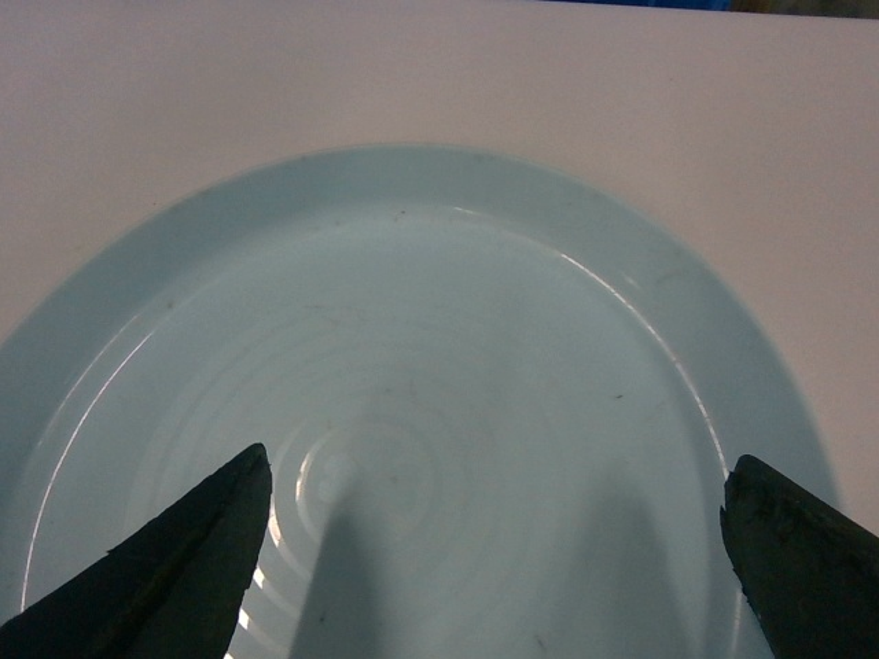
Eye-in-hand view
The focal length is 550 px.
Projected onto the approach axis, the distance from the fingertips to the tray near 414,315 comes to 2 inches.
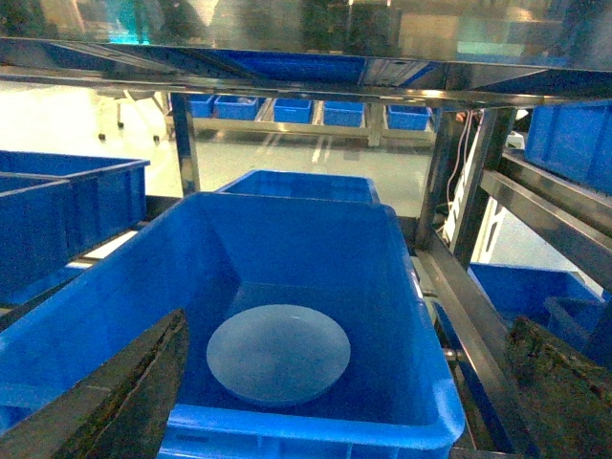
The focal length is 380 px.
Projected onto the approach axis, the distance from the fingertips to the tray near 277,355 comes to 11 inches.
